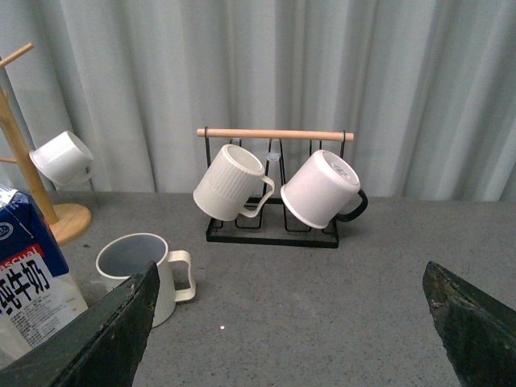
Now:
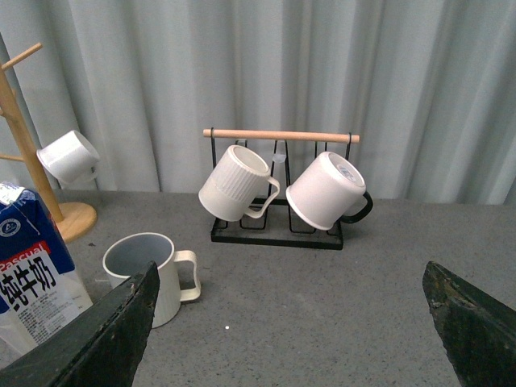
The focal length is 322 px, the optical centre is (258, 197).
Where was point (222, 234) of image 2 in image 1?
[218, 233]
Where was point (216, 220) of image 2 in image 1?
[211, 220]
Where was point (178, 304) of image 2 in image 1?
[173, 304]
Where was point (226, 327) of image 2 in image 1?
[222, 327]
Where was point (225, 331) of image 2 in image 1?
[220, 331]
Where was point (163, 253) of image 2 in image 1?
[156, 254]
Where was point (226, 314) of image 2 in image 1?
[222, 314]
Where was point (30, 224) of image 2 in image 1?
[23, 227]
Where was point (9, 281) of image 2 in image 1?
[1, 285]
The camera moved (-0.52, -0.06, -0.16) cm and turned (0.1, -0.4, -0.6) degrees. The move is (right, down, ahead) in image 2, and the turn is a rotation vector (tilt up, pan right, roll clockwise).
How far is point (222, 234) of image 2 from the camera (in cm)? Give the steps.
Match in image 1: (218, 233)
Lens distortion: small
With the camera's turn undone = (218, 233) rotated by (-0.1, 0.4, 0.6) degrees = (220, 233)
Parallax in x = 220 - 222 = -2 px, too small to triangulate
Estimated depth ~ 57.5 cm
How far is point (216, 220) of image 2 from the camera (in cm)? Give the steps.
Match in image 1: (211, 220)
Lens distortion: small
With the camera's turn undone = (211, 220) rotated by (-0.1, 0.4, 0.6) degrees = (213, 220)
Parallax in x = 213 - 216 = -3 px, too small to triangulate
Estimated depth ~ 57.8 cm
